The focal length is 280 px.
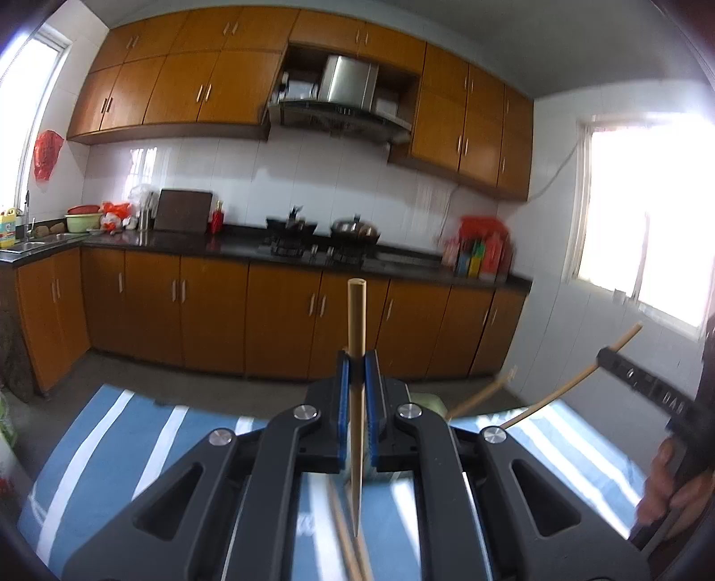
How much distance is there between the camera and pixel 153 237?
1.331 m

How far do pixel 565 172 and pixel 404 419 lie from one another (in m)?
2.284

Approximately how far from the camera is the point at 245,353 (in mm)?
1452

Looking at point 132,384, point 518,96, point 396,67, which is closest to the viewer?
point 132,384

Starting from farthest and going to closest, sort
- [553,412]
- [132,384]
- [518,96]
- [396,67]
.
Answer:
1. [518,96]
2. [396,67]
3. [132,384]
4. [553,412]

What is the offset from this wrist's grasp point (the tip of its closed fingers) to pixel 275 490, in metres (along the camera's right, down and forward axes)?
(-0.018, 0.010, -0.083)

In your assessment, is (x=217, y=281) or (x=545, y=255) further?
(x=545, y=255)

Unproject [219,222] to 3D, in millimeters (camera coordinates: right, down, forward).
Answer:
(-935, -471, 1665)

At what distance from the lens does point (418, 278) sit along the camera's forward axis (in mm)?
1580

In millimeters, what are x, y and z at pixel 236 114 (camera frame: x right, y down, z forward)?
(-697, -1029, 1235)

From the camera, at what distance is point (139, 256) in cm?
113.6

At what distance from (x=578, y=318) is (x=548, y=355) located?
1.171 ft

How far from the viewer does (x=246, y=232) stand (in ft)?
5.852

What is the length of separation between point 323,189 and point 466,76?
1434 millimetres

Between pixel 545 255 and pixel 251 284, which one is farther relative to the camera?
pixel 545 255

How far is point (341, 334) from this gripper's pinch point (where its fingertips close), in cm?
145.1

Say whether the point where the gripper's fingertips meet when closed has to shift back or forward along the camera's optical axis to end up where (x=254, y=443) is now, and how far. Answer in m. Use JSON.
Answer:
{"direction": "back", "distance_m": 0.061}

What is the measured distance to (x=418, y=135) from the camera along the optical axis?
1536 millimetres

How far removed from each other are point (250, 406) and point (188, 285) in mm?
724

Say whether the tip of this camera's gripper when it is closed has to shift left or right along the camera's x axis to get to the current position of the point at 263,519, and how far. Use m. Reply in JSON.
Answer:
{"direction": "left", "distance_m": 0.019}

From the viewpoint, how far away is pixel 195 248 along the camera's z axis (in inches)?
49.73

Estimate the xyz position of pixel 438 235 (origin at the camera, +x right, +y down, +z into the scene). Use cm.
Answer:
(67.0, -46.4, 216.9)

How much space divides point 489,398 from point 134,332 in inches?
95.51

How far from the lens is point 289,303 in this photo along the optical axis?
143.1cm

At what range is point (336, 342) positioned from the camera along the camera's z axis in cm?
156.9

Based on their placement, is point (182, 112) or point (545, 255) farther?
point (545, 255)

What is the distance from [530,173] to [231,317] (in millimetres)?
2463
